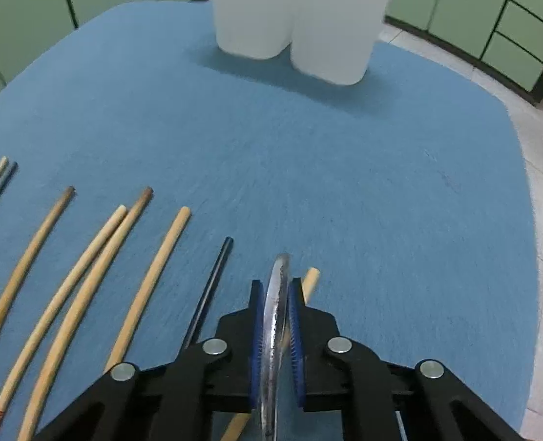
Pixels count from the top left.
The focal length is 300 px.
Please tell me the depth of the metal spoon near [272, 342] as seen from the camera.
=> 12.3 cm
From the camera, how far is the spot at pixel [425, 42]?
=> 137.5 cm
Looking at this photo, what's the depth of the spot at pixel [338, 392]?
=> 6.3 cm
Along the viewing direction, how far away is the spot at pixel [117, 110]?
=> 20.8 cm
